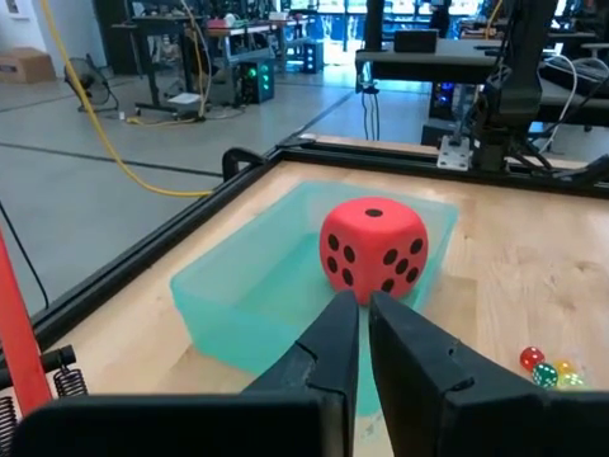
Check if point (340,70) is closer to camera than point (277,262). no
Kindly provide the distance between point (402,397) and point (218,83). A rough figure will do. Around 490 cm.
What's the z-distance of point (213,377) from the camera? A rough figure will do. Maybe 33 cm.
